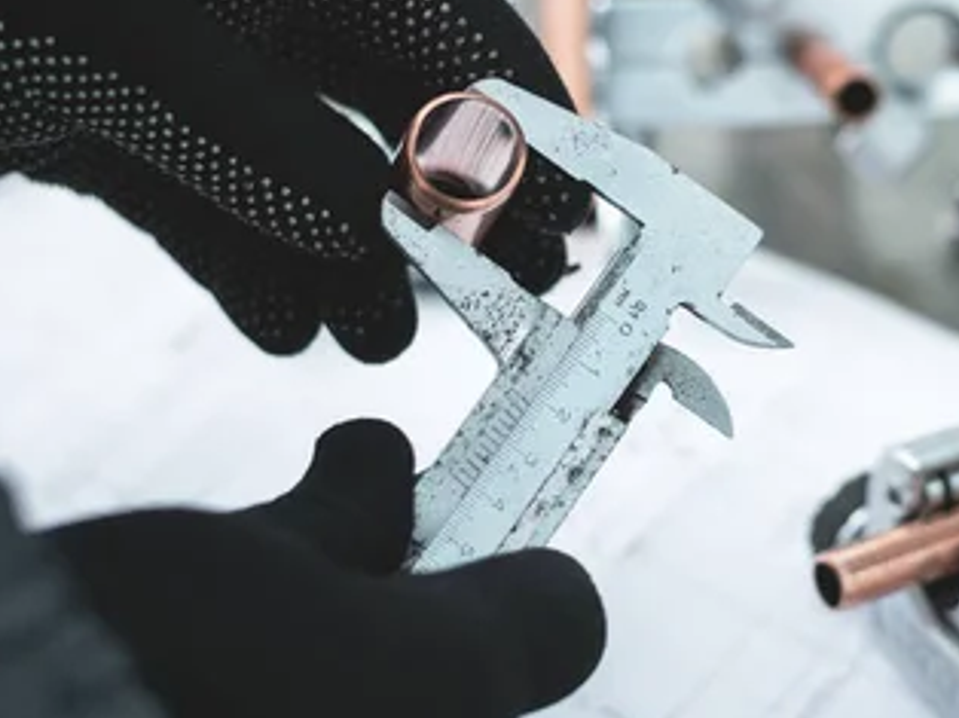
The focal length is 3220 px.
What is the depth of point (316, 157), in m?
0.587
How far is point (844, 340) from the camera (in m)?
0.735
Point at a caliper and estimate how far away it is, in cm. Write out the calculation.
Pixel: (536, 337)
Edge pixels: (529, 545), (572, 117)
Size in the image = √((572 − 529)² + (545 − 117)²) = 430 px
Physical size ≈ 7.6 cm
Distance from the camera = focal length × physical size / size in the image = 3220 × 7.6 / 430 = 56.9 cm
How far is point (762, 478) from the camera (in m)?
0.703
